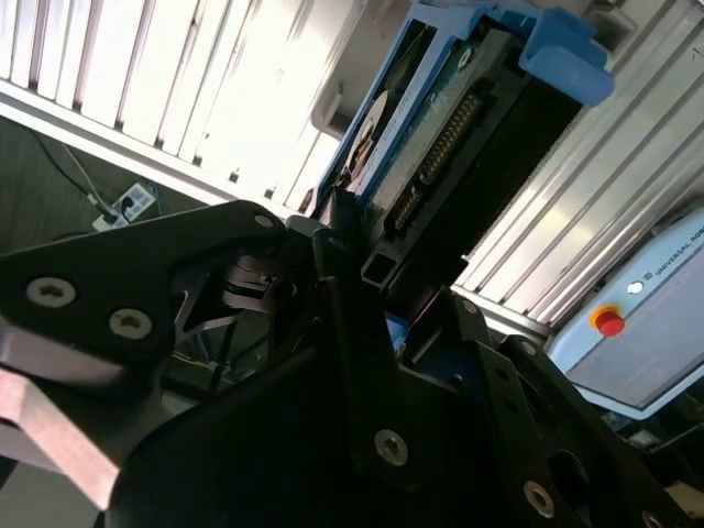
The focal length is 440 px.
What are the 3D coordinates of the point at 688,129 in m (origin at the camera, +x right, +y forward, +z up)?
(0.345, 0.440, 0.136)

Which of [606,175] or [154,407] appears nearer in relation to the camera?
[154,407]

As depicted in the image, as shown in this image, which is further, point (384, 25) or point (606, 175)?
point (606, 175)

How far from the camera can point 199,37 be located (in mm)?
390

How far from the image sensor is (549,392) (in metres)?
0.107

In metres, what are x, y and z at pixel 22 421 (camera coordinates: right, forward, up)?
(-0.050, 0.066, -0.024)

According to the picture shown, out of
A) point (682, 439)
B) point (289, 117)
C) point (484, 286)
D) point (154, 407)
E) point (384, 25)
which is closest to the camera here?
point (154, 407)

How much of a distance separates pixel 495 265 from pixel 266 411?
49.7cm

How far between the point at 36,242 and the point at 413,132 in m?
1.696

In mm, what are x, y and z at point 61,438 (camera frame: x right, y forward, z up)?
(-41, 62, -25)

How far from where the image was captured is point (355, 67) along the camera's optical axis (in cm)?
39.6

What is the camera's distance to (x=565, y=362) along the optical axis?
561mm

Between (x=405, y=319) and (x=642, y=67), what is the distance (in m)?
0.431

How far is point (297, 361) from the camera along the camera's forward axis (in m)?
0.081

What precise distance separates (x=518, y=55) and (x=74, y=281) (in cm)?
9.6

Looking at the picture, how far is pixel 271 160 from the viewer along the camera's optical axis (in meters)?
0.452

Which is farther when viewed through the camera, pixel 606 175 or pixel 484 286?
pixel 484 286

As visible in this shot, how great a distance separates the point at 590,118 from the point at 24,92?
548 mm

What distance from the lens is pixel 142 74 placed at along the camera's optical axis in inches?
15.91

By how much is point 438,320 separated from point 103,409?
85 mm

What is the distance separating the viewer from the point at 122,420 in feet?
0.208

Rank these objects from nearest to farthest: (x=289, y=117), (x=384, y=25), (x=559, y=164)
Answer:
(x=384, y=25), (x=289, y=117), (x=559, y=164)

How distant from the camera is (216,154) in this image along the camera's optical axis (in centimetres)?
44.8
